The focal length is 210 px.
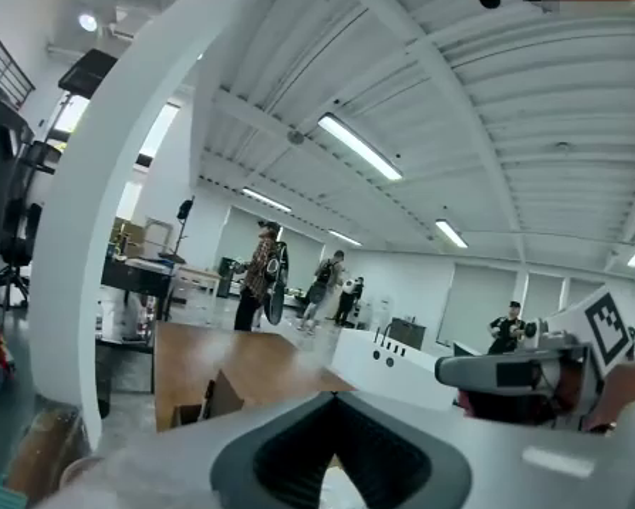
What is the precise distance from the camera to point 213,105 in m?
2.351

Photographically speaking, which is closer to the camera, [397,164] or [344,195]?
[397,164]

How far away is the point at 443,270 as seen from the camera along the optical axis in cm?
459.4

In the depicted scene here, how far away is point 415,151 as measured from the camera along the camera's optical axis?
7.737 feet

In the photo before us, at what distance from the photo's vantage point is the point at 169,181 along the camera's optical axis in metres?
4.833

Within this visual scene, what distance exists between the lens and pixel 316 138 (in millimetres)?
2754

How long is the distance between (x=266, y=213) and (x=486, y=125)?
4.636 meters

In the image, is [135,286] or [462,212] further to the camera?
[462,212]

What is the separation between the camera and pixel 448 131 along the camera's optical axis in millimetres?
1887

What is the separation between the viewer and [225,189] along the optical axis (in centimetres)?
523.1

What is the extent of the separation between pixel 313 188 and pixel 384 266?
112.57 inches

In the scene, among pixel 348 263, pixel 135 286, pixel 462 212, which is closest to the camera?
pixel 135 286

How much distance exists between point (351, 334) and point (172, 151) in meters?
5.983

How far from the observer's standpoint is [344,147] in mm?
2746

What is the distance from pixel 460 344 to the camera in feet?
12.030

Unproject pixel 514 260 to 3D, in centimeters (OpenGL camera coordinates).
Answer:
(420.2, -1.1, -360.2)

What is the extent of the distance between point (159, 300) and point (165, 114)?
21.105 ft

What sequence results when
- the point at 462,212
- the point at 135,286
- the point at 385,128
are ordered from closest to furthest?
the point at 135,286, the point at 385,128, the point at 462,212

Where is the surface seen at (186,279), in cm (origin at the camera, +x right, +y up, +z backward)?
(-329.2, -55.9, -494.6)

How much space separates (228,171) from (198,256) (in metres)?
2.277

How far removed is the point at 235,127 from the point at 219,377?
11.700ft

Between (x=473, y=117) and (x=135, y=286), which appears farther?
(x=473, y=117)

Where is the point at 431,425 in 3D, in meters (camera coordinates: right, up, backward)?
(0.043, -0.064, -0.059)
